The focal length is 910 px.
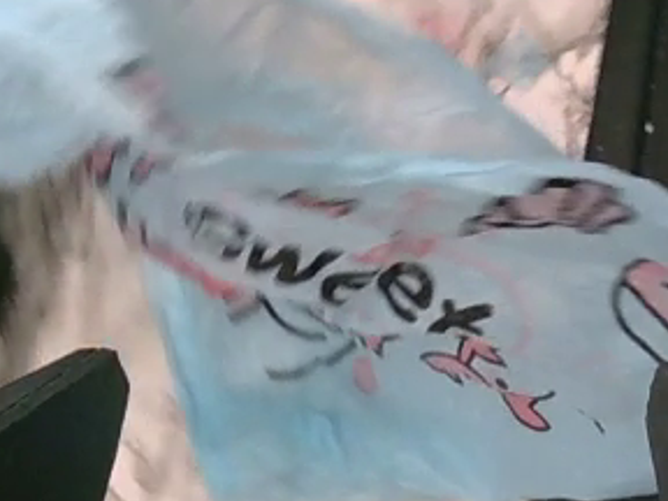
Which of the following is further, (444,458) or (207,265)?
(444,458)

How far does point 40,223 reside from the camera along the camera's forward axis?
0.556 meters

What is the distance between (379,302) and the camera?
310 mm

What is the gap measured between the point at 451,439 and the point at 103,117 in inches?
10.44

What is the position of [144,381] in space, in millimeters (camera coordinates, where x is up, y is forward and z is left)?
(-72, 507, 103)

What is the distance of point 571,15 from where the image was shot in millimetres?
525

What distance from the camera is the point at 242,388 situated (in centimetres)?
47.5

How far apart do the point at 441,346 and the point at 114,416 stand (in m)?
0.197

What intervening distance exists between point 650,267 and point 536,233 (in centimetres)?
4.1

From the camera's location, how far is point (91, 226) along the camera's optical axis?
547 millimetres

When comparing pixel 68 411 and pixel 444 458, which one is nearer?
pixel 68 411

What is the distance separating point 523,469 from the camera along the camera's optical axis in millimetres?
375

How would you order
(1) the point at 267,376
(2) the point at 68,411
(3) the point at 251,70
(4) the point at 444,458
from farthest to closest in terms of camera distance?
(1) the point at 267,376 → (4) the point at 444,458 → (3) the point at 251,70 → (2) the point at 68,411

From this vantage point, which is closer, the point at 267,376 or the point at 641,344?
the point at 641,344

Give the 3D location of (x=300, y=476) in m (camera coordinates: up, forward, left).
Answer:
(-0.113, 0.455, 0.016)

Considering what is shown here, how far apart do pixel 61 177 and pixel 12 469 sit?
0.472 meters

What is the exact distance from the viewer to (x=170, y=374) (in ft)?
1.657

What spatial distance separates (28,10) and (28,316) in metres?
0.388

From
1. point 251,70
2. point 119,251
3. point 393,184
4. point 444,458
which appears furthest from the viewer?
point 119,251

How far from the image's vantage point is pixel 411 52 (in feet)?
0.944

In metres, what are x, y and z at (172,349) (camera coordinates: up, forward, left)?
(-0.053, 0.498, 0.086)

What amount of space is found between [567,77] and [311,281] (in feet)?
0.929

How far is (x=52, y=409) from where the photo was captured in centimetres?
12.4
